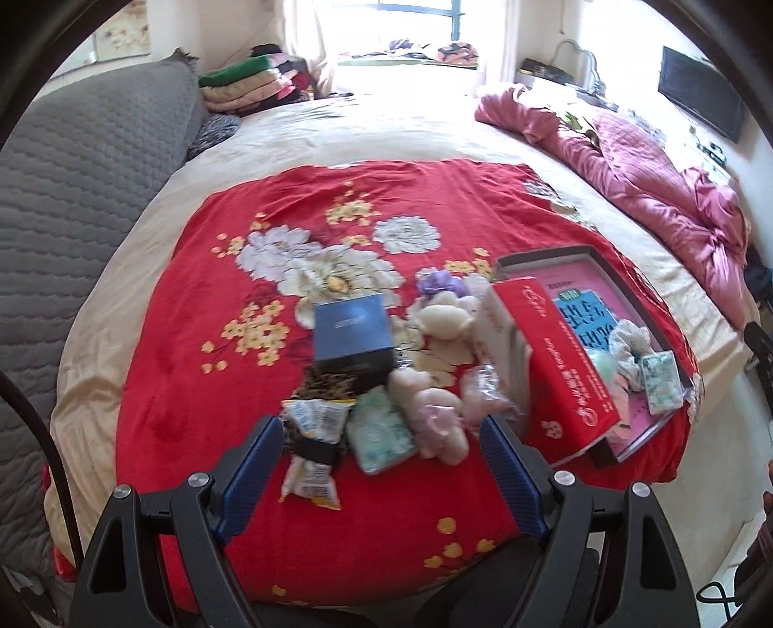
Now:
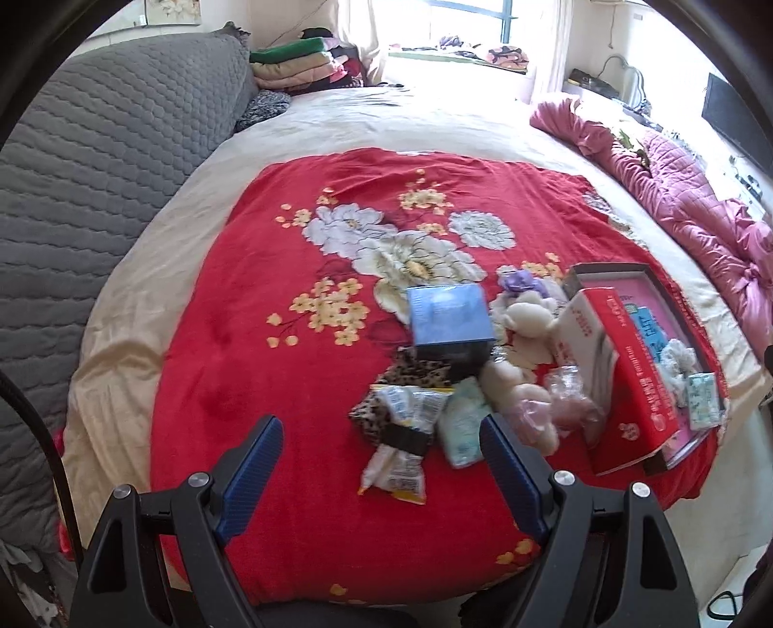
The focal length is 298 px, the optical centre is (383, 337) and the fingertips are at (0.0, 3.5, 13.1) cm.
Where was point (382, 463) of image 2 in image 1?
[295, 472]
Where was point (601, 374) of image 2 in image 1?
[518, 370]
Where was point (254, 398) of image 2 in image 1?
[194, 420]
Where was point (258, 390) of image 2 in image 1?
[197, 412]
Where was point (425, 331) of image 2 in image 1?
[325, 347]
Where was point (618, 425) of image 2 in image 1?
[540, 423]
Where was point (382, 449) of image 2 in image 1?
[294, 459]
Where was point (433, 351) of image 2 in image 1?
[334, 365]
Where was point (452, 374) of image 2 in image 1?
[359, 384]
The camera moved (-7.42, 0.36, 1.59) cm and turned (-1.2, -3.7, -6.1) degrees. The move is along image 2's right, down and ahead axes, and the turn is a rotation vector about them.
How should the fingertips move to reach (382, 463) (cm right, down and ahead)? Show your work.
Match in image 1: (295, 472)
Lens distortion: too large to triangulate
Depth by eye ≈ 22.9 cm
Right of the camera ≈ -0.1 cm
Down from the camera ≈ 10.3 cm
From the fingertips = (right, down, depth) - fingertips = (-0.1, 10.3, 22.9) - (0.0, 3.5, 13.1) = (-0.1, 6.8, 9.8) cm
Would closing now pinch that exact spot? no
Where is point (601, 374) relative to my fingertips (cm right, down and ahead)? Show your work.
Match in image 1: (518, 370)
Lens distortion: too large to triangulate
Depth by eye ≈ 22.6 cm
Right of the camera ≈ 20.8 cm
Down from the camera ≈ 3.5 cm
From the fingertips = (right, down, depth) - fingertips = (20.8, 3.5, 22.6) - (0.0, 3.5, 13.1) = (20.8, 0.0, 9.5) cm
Would closing now pinch that exact spot? no
